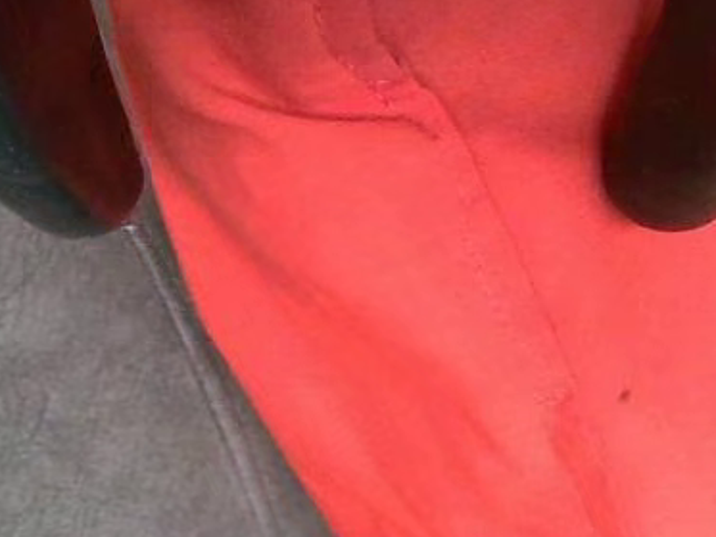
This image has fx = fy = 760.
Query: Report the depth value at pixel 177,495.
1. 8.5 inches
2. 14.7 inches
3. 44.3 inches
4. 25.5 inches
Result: 1.
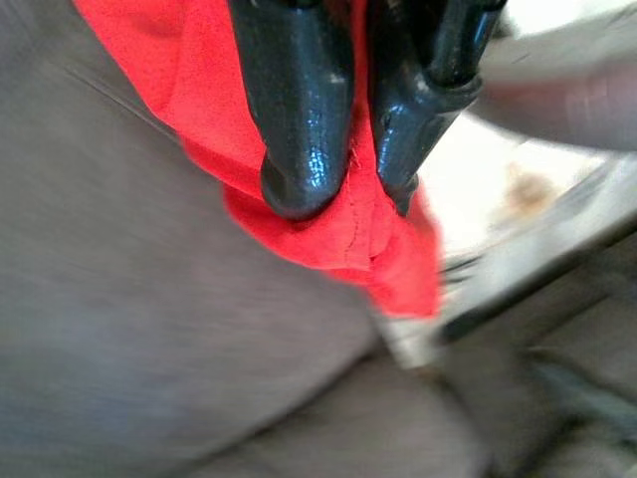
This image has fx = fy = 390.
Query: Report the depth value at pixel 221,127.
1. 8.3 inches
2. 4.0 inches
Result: 2.
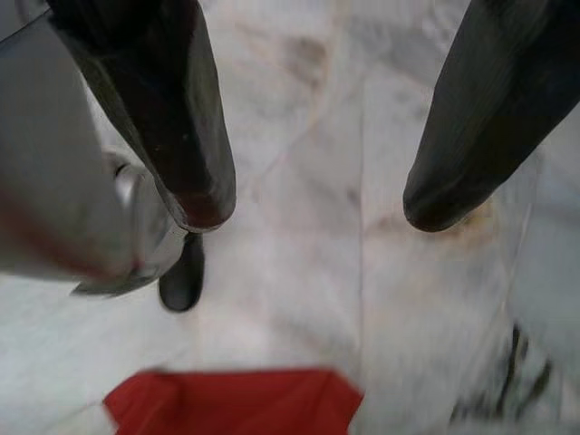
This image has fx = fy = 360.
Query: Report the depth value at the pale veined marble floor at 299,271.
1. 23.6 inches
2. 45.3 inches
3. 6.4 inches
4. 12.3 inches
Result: 1.
